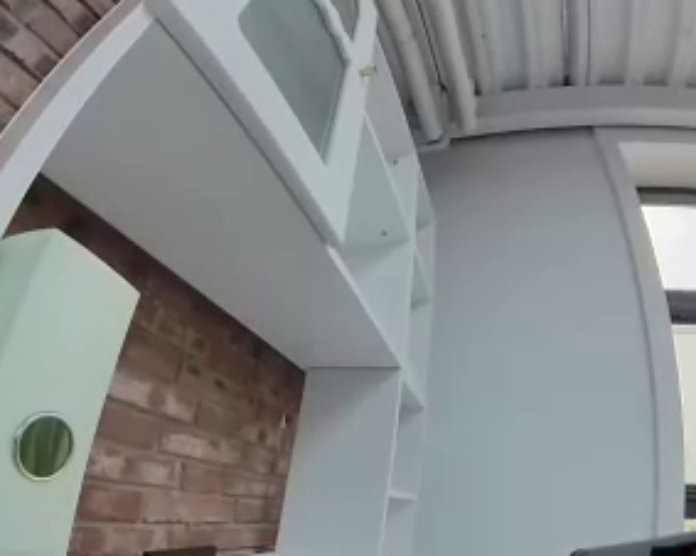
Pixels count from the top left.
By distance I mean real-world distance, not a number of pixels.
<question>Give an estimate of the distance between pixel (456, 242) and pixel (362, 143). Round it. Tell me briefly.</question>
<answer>The 3D distance between pixel (456, 242) and pixel (362, 143) comes to 40 in.</answer>
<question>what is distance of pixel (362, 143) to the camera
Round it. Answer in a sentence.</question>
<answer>In this image, the depth of pixel (362, 143) is roughly 28 in.</answer>
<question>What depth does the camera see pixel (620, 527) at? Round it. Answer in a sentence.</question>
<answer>The estimated depth of pixel (620, 527) from the camera is 33 in.</answer>
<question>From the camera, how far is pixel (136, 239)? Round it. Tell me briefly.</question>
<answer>Pixel (136, 239) lies at roughly 18 in from the camera.</answer>
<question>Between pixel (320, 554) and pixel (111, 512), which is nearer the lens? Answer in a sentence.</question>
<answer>Of pixel (111, 512) and pixel (320, 554), the one in front from the camera's view is pixel (111, 512).</answer>
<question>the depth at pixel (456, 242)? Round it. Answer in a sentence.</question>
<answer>The distance between the camera and pixel (456, 242) comes out to 64 in.</answer>
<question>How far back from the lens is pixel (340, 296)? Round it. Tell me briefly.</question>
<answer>The camera is separated from pixel (340, 296) by 21 in.</answer>
